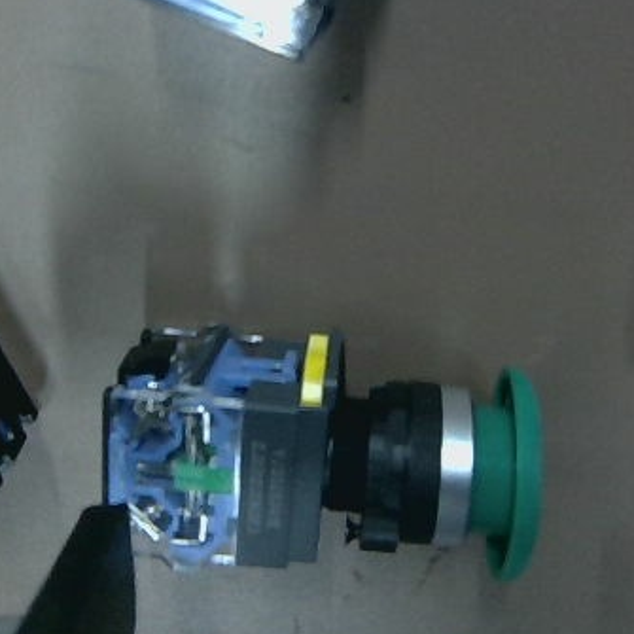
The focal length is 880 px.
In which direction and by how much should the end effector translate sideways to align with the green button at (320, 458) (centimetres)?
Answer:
Left: 1.3 cm.
